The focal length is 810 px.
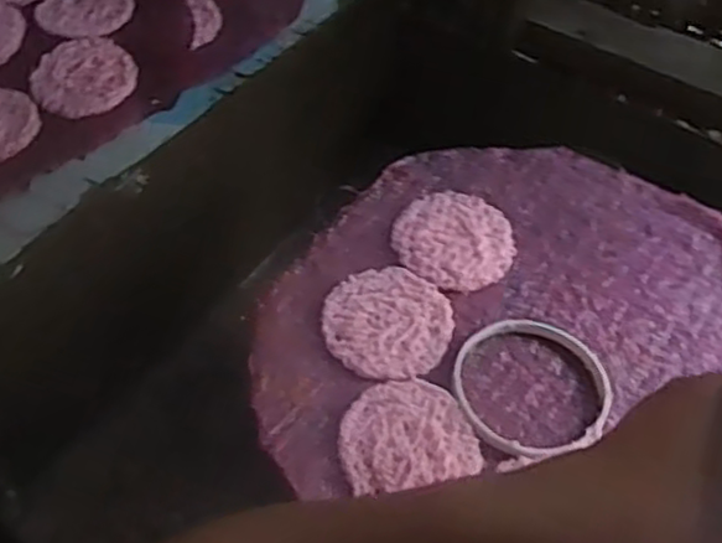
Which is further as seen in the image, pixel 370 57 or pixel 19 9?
pixel 370 57

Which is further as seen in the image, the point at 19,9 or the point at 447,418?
the point at 19,9

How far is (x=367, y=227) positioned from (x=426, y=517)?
0.939 ft

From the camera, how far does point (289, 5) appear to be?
682 mm

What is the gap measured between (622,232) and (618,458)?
0.31 m

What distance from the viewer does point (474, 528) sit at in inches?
12.33

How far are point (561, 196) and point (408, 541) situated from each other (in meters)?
0.35

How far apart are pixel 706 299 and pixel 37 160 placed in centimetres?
46.1

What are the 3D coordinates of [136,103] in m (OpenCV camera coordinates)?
(-0.170, -0.127, 0.591)

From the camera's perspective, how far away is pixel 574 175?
24.00 inches

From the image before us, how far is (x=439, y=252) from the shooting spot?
0.55 meters

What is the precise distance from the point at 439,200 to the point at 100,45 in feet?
0.95

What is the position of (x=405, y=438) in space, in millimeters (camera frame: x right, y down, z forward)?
(23, 93, 474)

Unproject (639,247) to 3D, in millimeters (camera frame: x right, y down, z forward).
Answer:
(189, -19, 581)

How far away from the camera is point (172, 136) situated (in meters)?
0.58

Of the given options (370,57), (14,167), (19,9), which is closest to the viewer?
(14,167)

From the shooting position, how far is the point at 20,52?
0.61 m

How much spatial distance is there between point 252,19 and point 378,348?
12.58 inches

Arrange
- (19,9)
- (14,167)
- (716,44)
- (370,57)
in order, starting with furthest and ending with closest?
(716,44), (370,57), (19,9), (14,167)

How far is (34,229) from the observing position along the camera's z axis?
0.51 meters

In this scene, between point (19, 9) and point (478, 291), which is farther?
point (19, 9)

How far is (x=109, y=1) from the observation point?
0.65 metres

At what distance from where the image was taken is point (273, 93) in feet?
2.13
